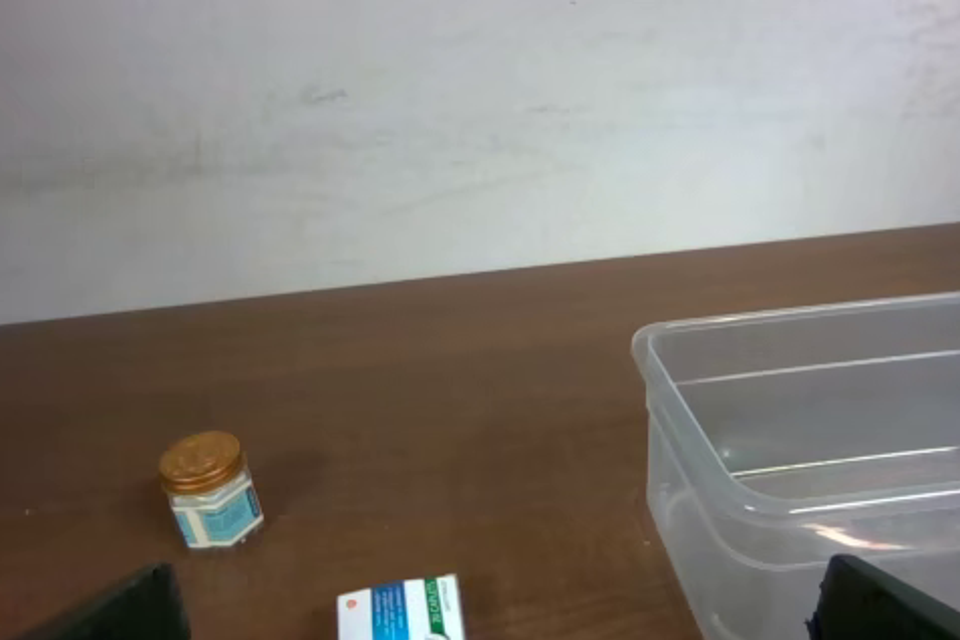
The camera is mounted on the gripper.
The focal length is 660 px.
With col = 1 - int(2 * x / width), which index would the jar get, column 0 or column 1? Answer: column 1
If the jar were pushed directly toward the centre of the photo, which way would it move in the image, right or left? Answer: right
